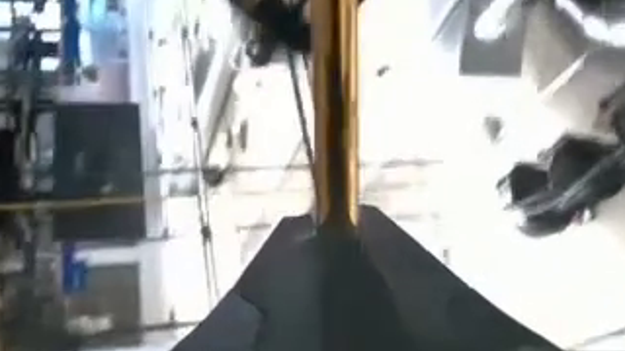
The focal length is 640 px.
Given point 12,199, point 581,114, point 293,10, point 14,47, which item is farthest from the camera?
point 14,47

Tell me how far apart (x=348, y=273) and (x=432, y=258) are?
0.01 m

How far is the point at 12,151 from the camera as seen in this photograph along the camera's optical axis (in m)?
2.95

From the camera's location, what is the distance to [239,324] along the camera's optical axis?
0.218 feet

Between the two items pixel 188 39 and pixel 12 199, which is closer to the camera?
pixel 12 199

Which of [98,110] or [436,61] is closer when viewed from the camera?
[436,61]

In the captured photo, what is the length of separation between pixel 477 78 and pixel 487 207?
2.294 ft

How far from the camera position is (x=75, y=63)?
13.465ft

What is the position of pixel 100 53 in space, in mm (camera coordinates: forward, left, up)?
(4152, 1446, 832)

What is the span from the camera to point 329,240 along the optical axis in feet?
0.30

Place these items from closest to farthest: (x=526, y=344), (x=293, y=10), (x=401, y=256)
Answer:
1. (x=526, y=344)
2. (x=401, y=256)
3. (x=293, y=10)

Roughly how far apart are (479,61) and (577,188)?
24.25 inches

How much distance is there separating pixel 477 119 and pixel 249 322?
3073 millimetres

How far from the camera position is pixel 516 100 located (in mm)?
2840

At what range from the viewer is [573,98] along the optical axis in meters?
2.59

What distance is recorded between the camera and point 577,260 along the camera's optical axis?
2.59m

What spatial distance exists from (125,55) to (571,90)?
285.8 centimetres

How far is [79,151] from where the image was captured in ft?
9.82

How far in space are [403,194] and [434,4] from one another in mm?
1188

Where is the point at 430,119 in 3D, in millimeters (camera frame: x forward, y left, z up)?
(2926, -536, 260)

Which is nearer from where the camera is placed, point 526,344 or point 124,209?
point 526,344

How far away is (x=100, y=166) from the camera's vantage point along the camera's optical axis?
9.958ft

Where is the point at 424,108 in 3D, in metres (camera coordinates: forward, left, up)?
(2.806, -0.489, 0.301)
